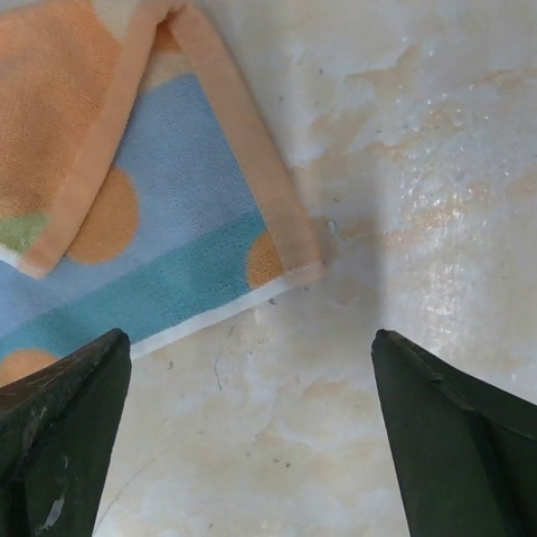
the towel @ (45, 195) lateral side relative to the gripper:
Left.
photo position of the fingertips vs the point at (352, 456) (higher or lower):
Higher.
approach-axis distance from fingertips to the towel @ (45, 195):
7.1cm.
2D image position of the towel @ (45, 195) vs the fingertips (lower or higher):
Higher.
